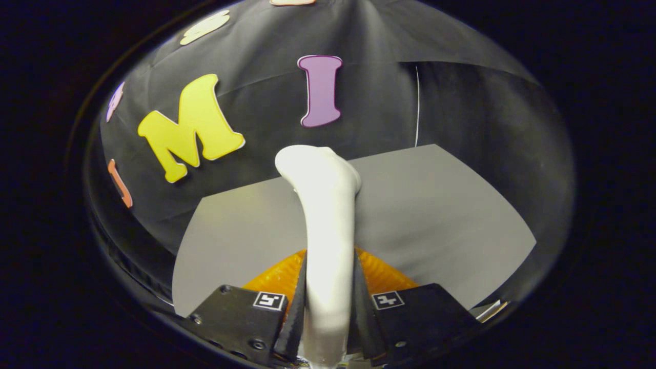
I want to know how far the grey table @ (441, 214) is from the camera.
Seen from the camera, the grey table @ (441, 214) lies at a depth of 0.148m.

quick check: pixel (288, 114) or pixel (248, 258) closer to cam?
Between pixel (288, 114) and pixel (248, 258), the lens is nearest to pixel (248, 258).

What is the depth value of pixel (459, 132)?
From the lens, pixel (459, 132) is about 0.343m away.

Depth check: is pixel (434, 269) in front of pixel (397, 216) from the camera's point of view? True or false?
True

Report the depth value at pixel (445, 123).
The estimated depth of pixel (445, 123) from the camera is 0.374m.

